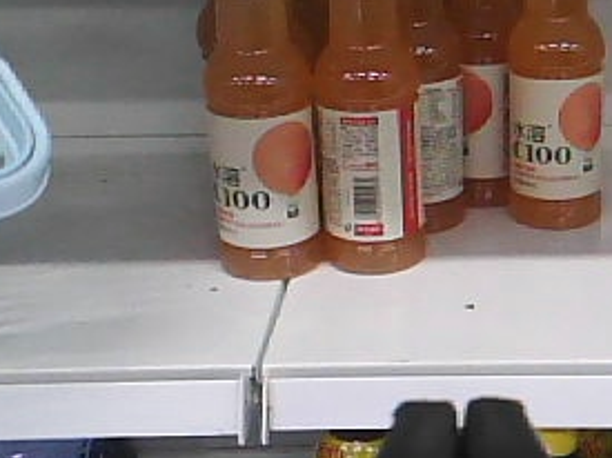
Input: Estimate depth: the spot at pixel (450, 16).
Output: That's 71.9 centimetres.
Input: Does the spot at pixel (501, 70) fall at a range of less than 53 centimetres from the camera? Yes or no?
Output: no
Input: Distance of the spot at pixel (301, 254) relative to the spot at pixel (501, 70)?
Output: ~18.5 centimetres
